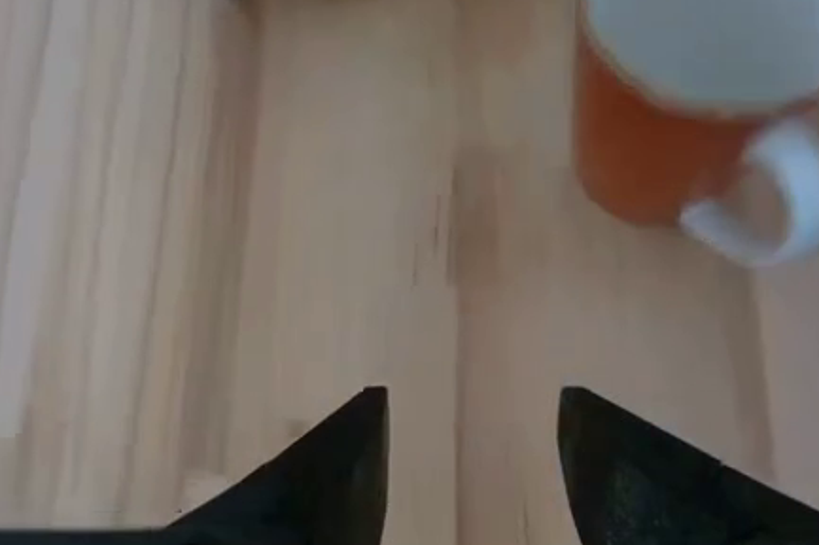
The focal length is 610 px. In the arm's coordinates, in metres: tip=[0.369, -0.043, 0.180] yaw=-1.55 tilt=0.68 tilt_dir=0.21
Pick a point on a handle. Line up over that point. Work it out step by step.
Handle: pixel (791, 154)
Spot straight below the gripper: (514, 479)
Gap right in the image ≈ 0.097 m
Gap up in the image ≈ 0.094 m
Image right, in the arm's axes = (cos(yaw), sin(yaw)) = (cos(-1.55), sin(-1.55)) = (0.021, -1.000)
Image up, in the arm's axes = (-sin(yaw), cos(yaw)) = (1.000, 0.021)
Move = gap right × image right + gap up × image up = 0.097 × (0.021, -1.000) + 0.094 × (1.000, 0.021) = (0.096, -0.095) m
Goal = tip + move = (0.369, -0.043) + (0.096, -0.095) = (0.465, -0.138) m
Distance to move = √(0.096² + (-0.095)²) = 0.135 m
Lined up before the move (within 0.02 m)? 0.135 ≥ 0.02, so no
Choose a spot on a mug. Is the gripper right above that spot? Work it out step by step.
Mug: pixel (715, 50)
Spot straight below the gripper: (514, 479)
Gap right in the image ≈ 0.070 m
Gap up in the image ≈ 0.119 m
Image right, in the arm's axes = (cos(yaw), sin(yaw)) = (cos(-1.55), sin(-1.55)) = (0.021, -1.000)
Image up, in the arm's axes = (-sin(yaw), cos(yaw)) = (1.000, 0.021)
Move = gap right × image right + gap up × image up = 0.070 × (0.021, -1.000) + 0.119 × (1.000, 0.021) = (0.120, -0.068) m
Goal = tip + move = (0.369, -0.043) + (0.120, -0.068) = (0.489, -0.111) m
Distance to move = √(0.120² + (-0.068)²) = 0.138 m
Lined up (within 0.02 m)? 0.138 ≥ 0.02, so no
